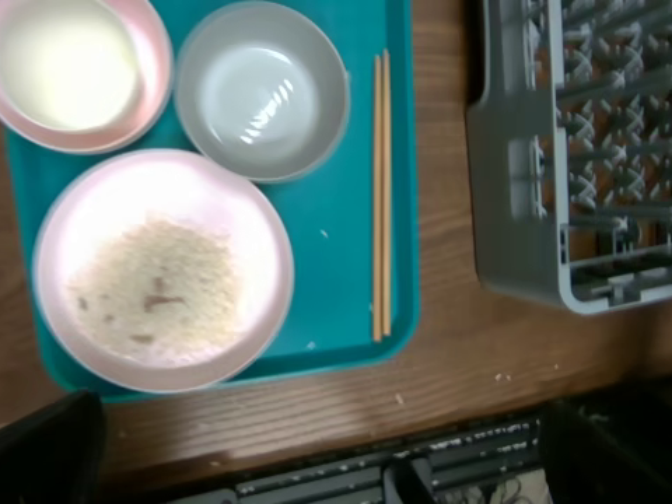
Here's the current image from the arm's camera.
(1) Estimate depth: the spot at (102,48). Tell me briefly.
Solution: About 27.5 cm.
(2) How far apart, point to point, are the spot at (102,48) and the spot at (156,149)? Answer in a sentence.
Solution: I get 7.3 cm.
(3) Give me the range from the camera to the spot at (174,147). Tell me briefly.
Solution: 34.6 cm, roughly.
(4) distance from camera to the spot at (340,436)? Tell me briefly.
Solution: Close to 41.7 cm.
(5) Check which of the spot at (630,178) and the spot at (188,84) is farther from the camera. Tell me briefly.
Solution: Probably the spot at (630,178).
